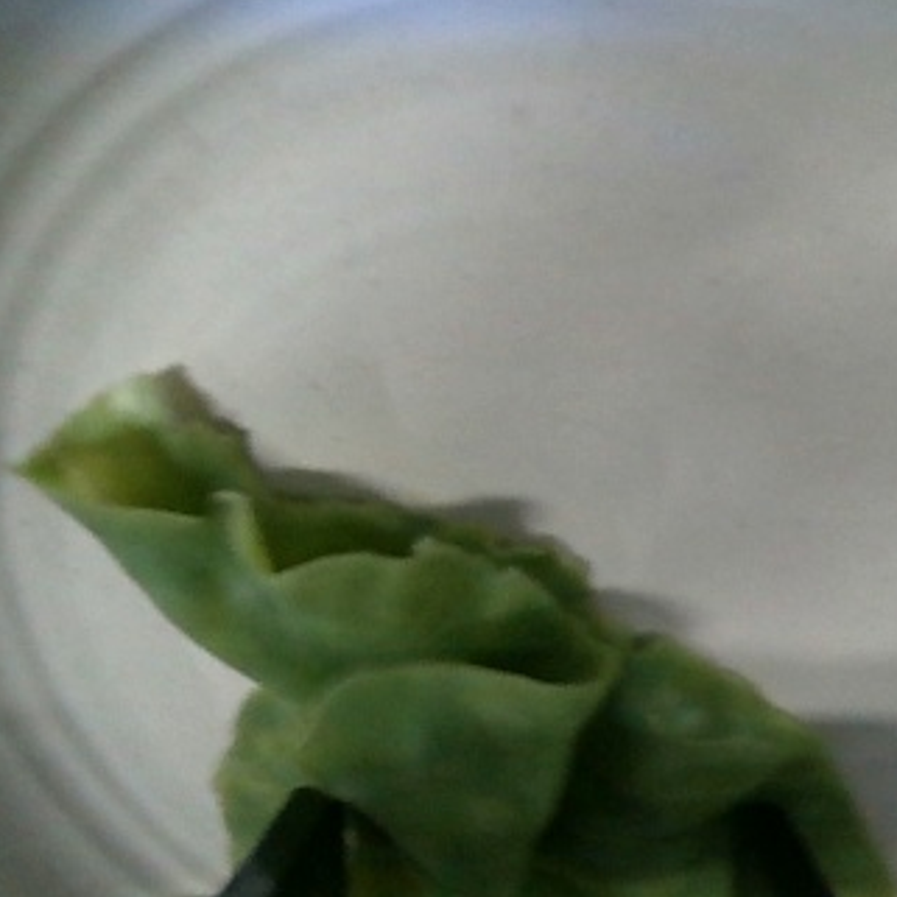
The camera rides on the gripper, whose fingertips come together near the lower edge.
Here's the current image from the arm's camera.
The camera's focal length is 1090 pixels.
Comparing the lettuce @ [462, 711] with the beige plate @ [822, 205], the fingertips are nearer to the lettuce.
